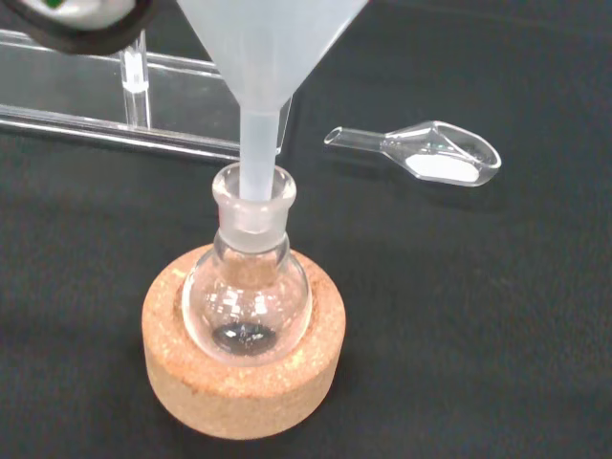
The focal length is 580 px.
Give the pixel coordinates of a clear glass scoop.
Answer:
[435,156]

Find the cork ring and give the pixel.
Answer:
(239,382)

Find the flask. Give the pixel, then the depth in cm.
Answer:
(248, 295), 20.4 cm

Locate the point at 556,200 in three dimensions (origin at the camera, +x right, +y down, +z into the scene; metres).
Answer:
(0.151, -0.018, 0.359)

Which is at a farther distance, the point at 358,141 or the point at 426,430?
the point at 358,141

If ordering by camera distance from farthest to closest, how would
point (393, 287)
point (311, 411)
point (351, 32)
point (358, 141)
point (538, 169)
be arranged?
point (351, 32), point (538, 169), point (358, 141), point (393, 287), point (311, 411)

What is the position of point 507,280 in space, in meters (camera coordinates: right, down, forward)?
(0.102, 0.026, 0.301)

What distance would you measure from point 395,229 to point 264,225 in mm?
146

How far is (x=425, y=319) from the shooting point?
27.4 cm

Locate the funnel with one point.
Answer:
(266, 48)

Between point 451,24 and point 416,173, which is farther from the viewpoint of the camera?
point 451,24

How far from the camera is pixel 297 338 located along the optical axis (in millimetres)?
218

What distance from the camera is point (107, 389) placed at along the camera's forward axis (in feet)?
0.746

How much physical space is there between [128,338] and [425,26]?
1.338 ft

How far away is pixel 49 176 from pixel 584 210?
0.307m

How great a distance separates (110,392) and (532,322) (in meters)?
0.192

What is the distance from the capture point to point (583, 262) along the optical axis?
31.9cm

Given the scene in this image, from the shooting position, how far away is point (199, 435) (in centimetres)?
21.8

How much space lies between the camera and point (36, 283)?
0.261 m

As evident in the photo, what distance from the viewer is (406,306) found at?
279mm

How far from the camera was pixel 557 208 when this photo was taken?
1.155ft
